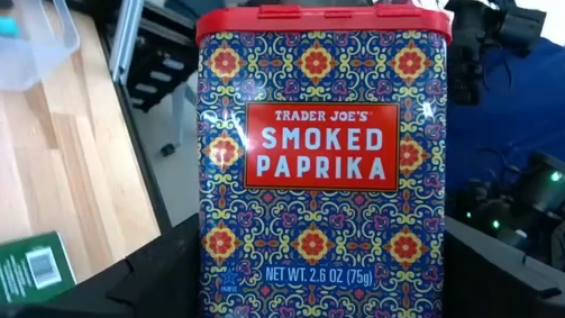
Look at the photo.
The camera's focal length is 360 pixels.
Query: Is the point at (x=35, y=208) farther from the camera than the point at (x=336, y=153)?
Result: yes
Query: Need depth of the point at (x=449, y=279) from the camera.
Result: 8.2 centimetres
Query: How far are the point at (x=336, y=153) and the point at (x=124, y=33) from each other?
Result: 50.4 centimetres
Query: camera to the point at (x=391, y=66) distance pls
Result: 8.6 centimetres
Query: How much depth separates the point at (x=508, y=280) from the point at (x=124, y=33)?
Result: 43.5 centimetres
Query: Compute the norm of the vector from the point at (x=35, y=208) to the point at (x=449, y=279).
Result: 37.0 centimetres
